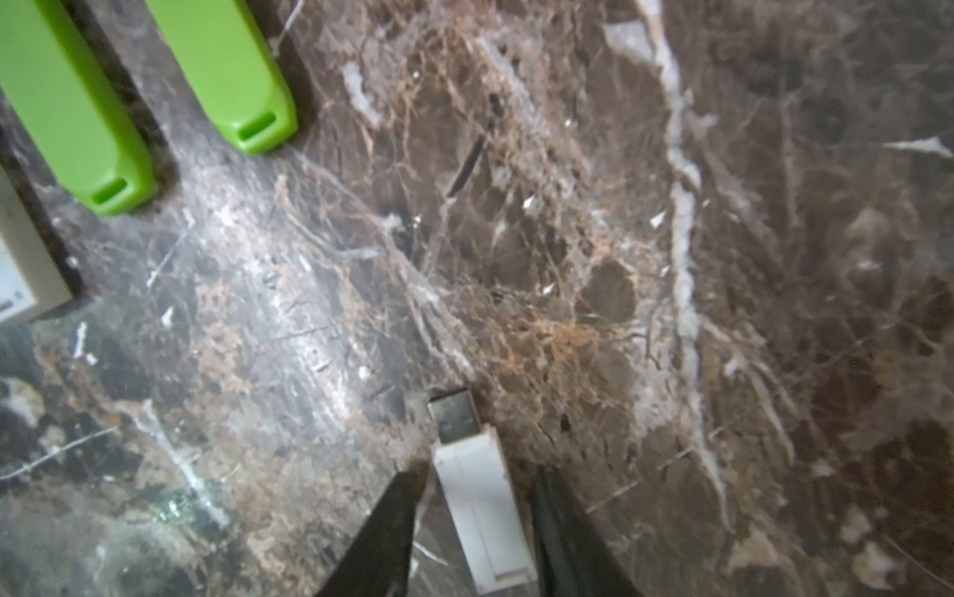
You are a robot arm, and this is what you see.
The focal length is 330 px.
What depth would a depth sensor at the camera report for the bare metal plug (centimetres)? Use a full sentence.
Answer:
The estimated depth of the bare metal plug from the camera is 9.4 cm.
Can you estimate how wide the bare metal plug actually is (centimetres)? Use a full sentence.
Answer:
Width-wise, the bare metal plug comes in at 1.2 cm.
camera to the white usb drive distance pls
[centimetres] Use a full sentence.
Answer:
The range from the camera to the white usb drive is 9.1 cm.
